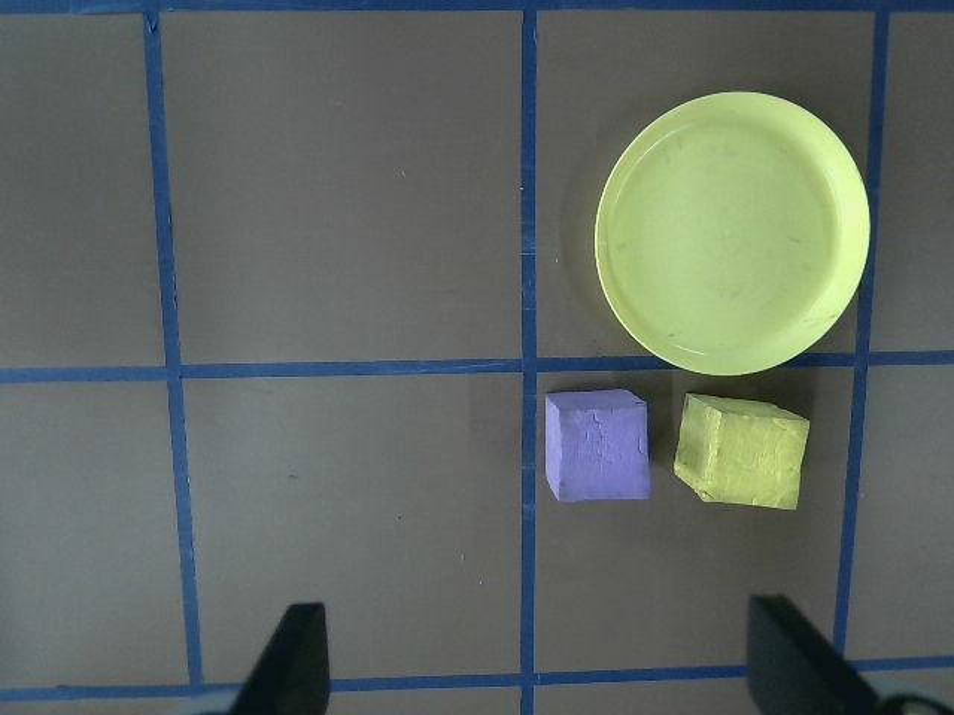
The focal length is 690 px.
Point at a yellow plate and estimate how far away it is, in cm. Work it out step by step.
Position in the image: (734, 233)
Edges: (731, 93), (731, 374)
Size in the image = 374 − 93 = 281 px
Actual size ≈ 18.6 cm
Distance from the camera = focal length × actual size / size in the image = 690 × 18.6 / 281 = 45.7 cm
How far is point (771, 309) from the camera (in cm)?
47.4
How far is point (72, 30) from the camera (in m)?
0.435
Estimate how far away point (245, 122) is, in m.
0.448
